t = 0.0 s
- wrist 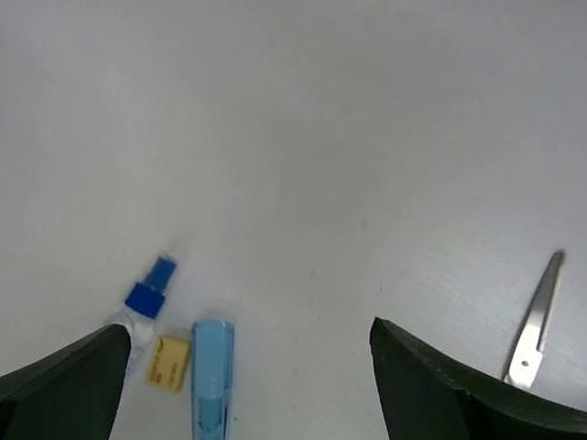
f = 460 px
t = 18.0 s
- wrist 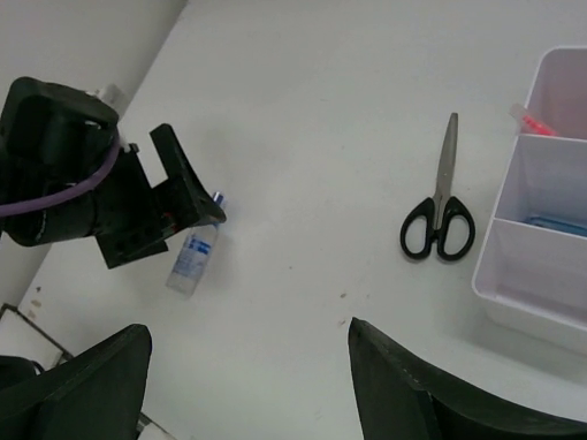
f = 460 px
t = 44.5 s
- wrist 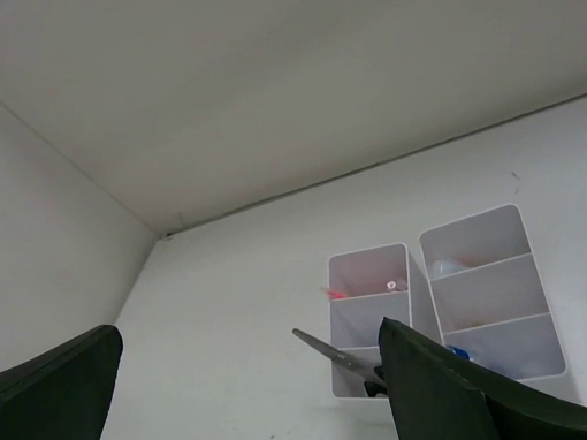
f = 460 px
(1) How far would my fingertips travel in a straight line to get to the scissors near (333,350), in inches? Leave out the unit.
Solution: 14.0
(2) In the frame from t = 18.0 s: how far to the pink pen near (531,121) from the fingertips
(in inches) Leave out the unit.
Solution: 9.6
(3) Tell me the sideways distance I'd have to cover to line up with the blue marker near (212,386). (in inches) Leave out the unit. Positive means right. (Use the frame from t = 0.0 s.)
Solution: -1.1
